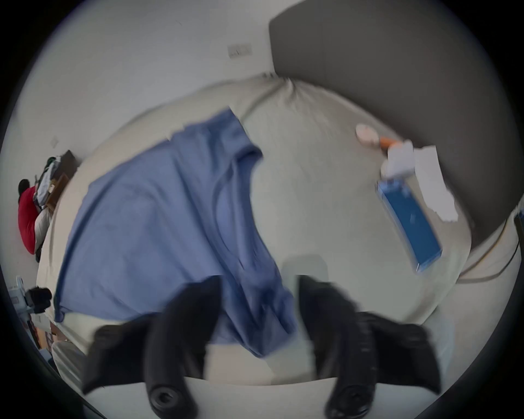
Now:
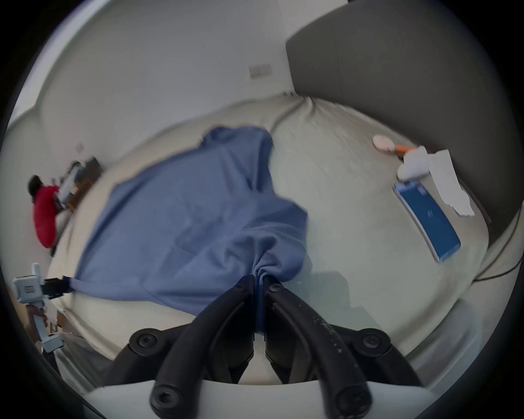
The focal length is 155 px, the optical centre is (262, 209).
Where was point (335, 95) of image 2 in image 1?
[318, 78]
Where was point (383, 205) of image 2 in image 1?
[364, 205]
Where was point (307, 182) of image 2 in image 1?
[283, 178]
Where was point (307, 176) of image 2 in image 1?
[282, 170]
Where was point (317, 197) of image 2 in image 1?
[293, 196]
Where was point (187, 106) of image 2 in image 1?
[161, 89]
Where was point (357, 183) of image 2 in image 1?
[337, 180]
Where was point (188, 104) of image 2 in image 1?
[162, 86]
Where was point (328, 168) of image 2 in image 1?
[306, 161]
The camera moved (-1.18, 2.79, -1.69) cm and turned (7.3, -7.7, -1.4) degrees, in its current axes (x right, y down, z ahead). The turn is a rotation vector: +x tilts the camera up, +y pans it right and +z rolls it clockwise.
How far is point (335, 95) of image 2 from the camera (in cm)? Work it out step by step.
In image 1: (318, 78)
Lens distortion: too large to triangulate
Depth by eye ≈ 55.7 cm
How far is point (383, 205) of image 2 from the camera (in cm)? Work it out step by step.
In image 1: (364, 205)
Lens distortion: too large to triangulate
Depth by eye ≈ 18.8 cm
